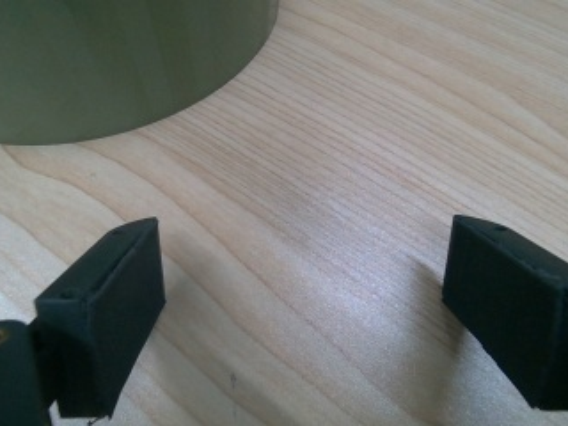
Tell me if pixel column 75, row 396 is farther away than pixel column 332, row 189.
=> no
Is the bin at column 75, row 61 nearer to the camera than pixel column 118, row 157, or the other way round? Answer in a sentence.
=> In the comparison between pixel column 118, row 157 and the bin at column 75, row 61, the closer to the camera is the bin at column 75, row 61.
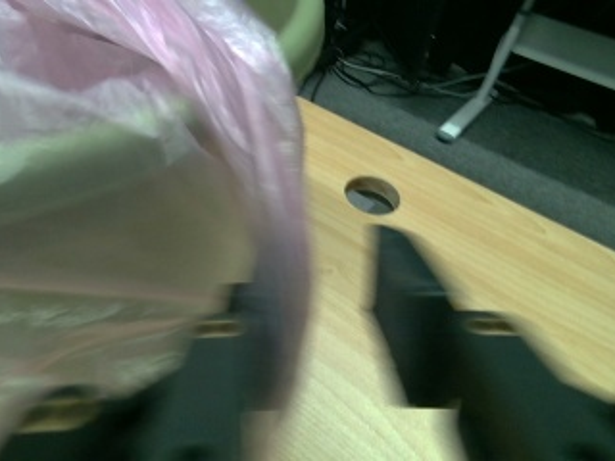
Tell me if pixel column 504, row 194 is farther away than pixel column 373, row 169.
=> yes
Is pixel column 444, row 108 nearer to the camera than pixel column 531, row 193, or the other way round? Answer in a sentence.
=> In the comparison between pixel column 531, row 193 and pixel column 444, row 108, the closer to the camera is pixel column 531, row 193.
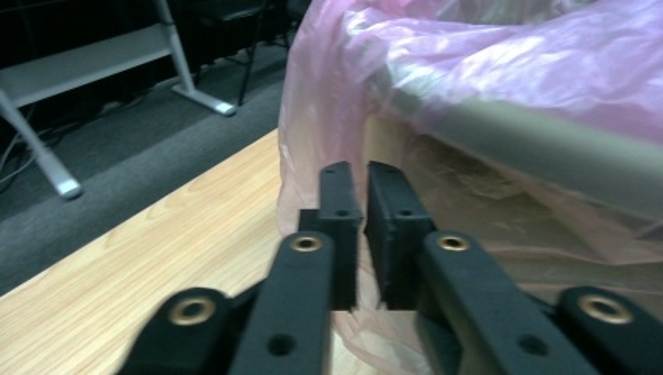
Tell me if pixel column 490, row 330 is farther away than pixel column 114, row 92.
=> no
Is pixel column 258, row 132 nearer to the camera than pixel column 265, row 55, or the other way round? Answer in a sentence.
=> In the comparison between pixel column 265, row 55 and pixel column 258, row 132, the closer to the camera is pixel column 258, row 132.
